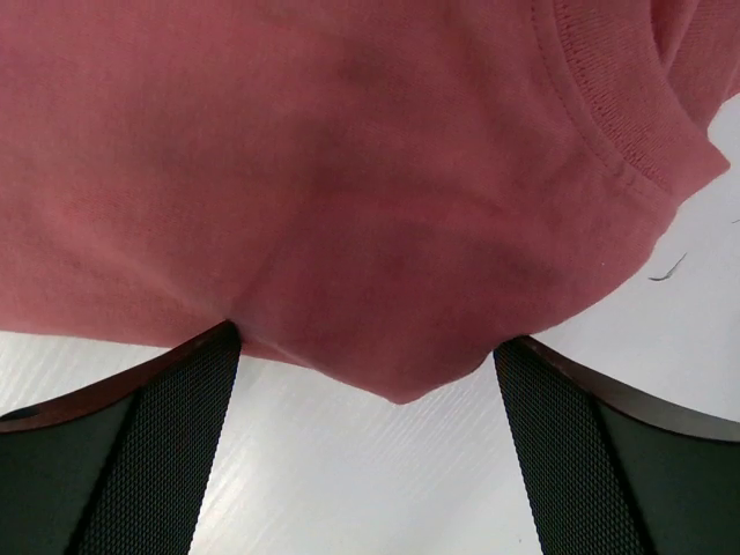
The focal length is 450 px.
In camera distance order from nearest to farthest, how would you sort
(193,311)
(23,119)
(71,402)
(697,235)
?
(71,402) → (23,119) → (193,311) → (697,235)

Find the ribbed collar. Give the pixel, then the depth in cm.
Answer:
(613,104), 12.6 cm

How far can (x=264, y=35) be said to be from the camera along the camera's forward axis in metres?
0.114

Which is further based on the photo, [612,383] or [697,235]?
[697,235]

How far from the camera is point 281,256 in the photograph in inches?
5.29

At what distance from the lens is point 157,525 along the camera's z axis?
94mm

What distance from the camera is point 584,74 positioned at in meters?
0.122

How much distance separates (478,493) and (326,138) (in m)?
0.169

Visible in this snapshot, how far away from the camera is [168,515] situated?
9.8cm

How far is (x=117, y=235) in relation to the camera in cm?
12.7

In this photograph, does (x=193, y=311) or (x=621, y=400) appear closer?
(x=621, y=400)

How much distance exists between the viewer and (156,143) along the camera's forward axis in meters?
0.120

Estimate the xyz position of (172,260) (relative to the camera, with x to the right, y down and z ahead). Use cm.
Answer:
(-5.8, -0.5, 13.1)

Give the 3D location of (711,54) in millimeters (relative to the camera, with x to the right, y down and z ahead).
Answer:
(97, -63, 127)

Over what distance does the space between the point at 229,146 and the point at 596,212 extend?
0.358 feet

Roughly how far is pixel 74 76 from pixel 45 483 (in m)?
0.099

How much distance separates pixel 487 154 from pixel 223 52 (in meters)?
0.076

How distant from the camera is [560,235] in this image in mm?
139
